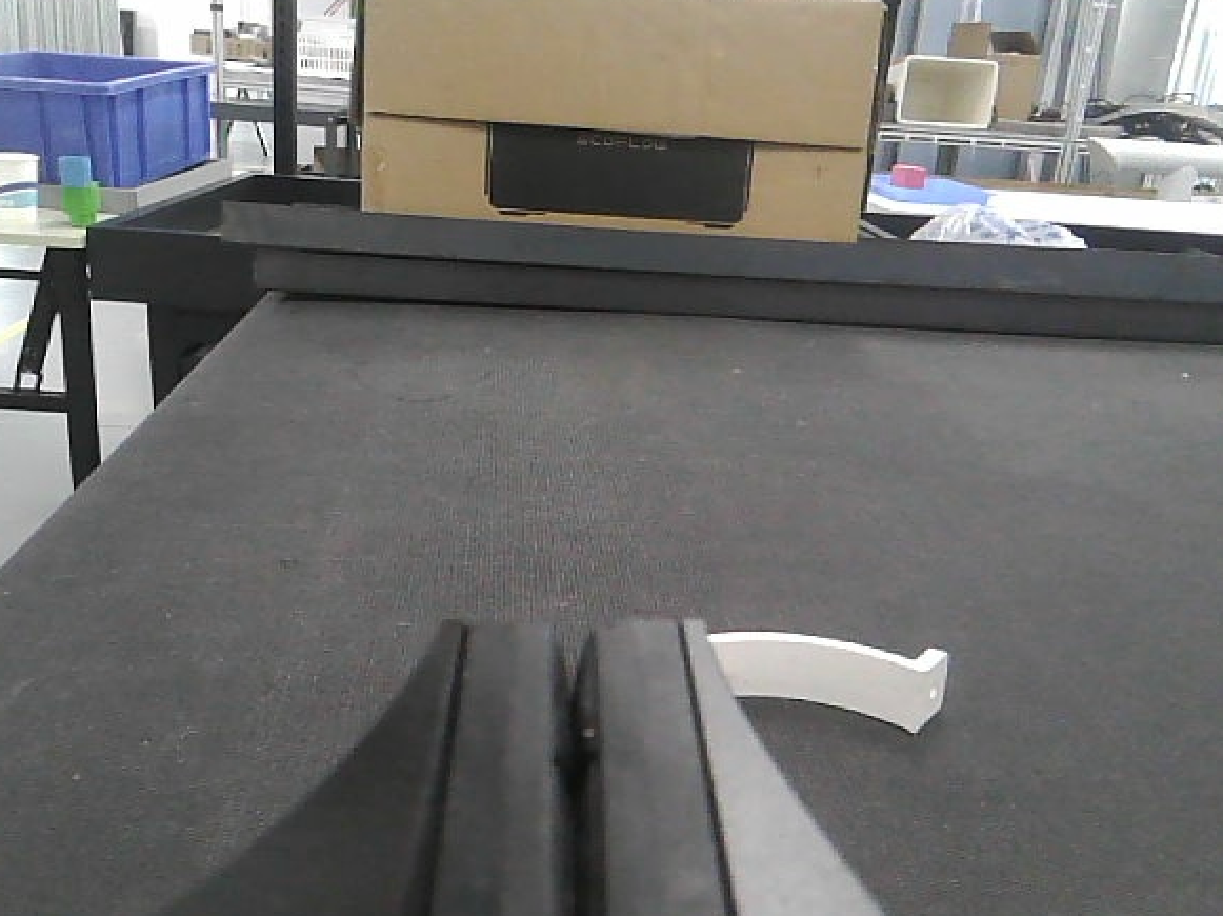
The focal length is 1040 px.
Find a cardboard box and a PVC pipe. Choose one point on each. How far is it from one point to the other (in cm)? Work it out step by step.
Cardboard box: at (619, 102), depth ≈ 90.6 cm
PVC pipe: at (830, 672), depth ≈ 38.9 cm
Gap across the image ≈ 36.1 cm
Depth gap = 90.6 − 38.9 = 51.7 cm
Distance = √(gap across the image² + depth gap²) = √(36.1² + 51.7²) = 63.1 cm
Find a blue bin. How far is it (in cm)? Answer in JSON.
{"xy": [57, 112], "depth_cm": 135.8}
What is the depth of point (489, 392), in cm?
71.0
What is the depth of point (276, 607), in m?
0.44
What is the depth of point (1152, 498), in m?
0.60
